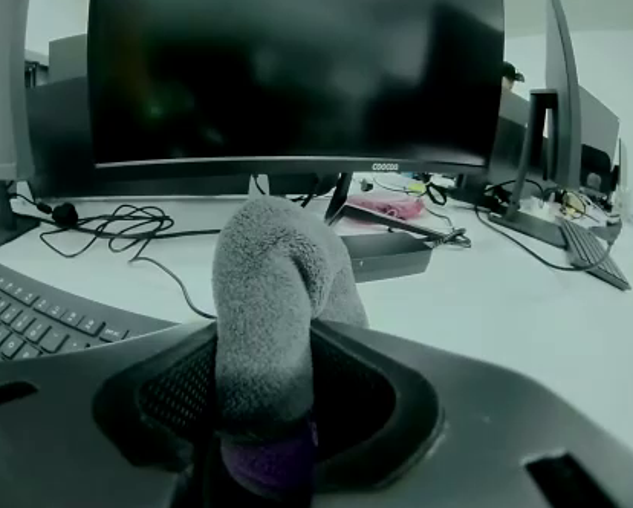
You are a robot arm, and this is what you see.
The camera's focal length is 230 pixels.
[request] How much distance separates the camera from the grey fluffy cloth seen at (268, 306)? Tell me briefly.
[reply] Measured from the camera, the grey fluffy cloth seen at (268, 306) is 88 millimetres away.
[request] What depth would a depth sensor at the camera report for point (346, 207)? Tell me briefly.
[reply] The camera sees point (346, 207) at a depth of 362 millimetres.
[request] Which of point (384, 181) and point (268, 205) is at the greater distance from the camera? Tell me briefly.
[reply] Of the two, point (384, 181) and point (268, 205), the farther is point (384, 181).
